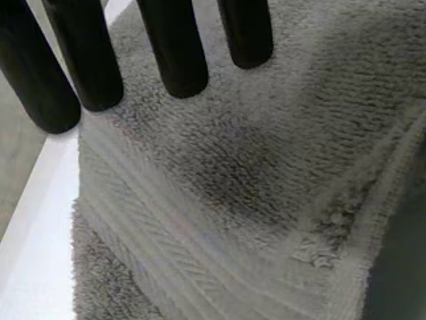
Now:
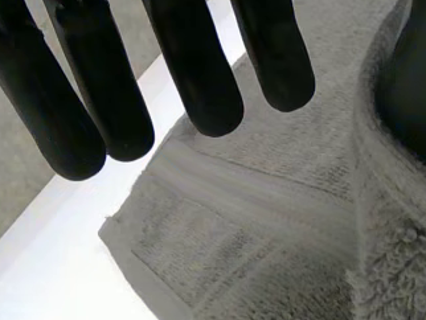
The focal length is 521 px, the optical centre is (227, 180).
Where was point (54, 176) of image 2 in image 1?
[27, 182]
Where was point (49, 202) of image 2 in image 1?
[26, 214]
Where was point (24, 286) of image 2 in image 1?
[17, 312]
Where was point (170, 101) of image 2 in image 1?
hidden
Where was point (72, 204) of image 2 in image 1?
[44, 211]
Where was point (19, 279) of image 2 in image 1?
[11, 306]
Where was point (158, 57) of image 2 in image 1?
hidden
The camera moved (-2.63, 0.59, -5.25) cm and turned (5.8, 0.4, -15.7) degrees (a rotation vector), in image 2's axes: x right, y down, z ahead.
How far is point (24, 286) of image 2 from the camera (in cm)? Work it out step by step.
In image 1: (17, 312)
Lens distortion: small
With the camera's turn undone = (17, 312) rotated by (-5.8, -0.4, 15.7) degrees = (-29, 305)
Shift in x = -29 - 24 = -53 px
Pixels from centre = -29 - 227 = -256 px
Depth = (focal length · move right - pixels from centre · move ahead) / shift = (521 · (-2.63) - (-256) · (-5.25)) / (-53) = (-1370.23 - 1344) / (-53) = -2714.23 / (-53) = 51.2 cm
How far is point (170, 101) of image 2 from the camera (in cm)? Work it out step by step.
In image 1: hidden, so can't triangulate
Depth by eye ≈ 60.1 cm
